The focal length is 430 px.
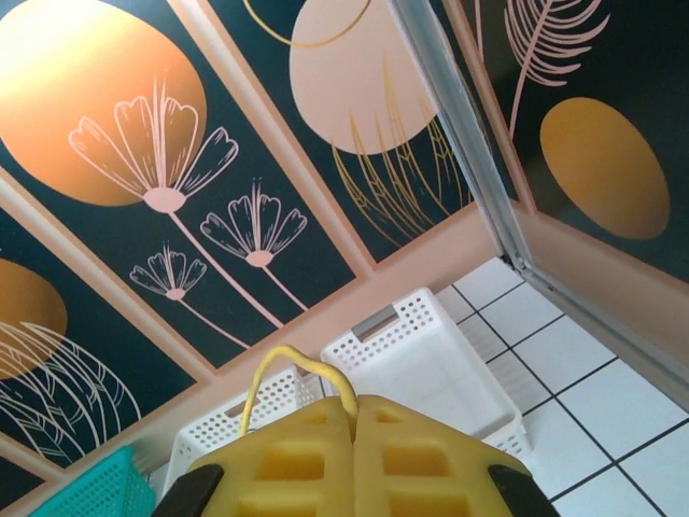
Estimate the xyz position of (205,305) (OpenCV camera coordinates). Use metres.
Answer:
(-0.235, 0.071, 0.718)

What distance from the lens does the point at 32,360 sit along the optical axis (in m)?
0.69

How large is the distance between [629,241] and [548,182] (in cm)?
13.1

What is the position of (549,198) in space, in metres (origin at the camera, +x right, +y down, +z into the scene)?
(0.288, -0.090, 0.592)

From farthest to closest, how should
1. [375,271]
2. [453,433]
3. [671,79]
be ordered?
[375,271] > [671,79] > [453,433]

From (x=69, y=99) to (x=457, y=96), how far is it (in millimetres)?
536

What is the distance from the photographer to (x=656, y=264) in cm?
46.3

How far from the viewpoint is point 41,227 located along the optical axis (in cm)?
60.5

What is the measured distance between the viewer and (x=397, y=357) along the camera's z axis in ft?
2.36

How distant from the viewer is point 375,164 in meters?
0.68

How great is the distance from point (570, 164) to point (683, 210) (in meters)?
0.14

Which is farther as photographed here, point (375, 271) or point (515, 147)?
point (375, 271)

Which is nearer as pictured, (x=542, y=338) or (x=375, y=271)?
(x=542, y=338)

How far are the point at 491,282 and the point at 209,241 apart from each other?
48.2cm

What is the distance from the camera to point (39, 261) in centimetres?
62.4

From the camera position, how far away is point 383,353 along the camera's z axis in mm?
727

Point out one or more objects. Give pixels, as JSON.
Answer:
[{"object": "yellow cable", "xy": [329, 372]}]

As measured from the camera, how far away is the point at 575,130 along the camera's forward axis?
0.46 meters
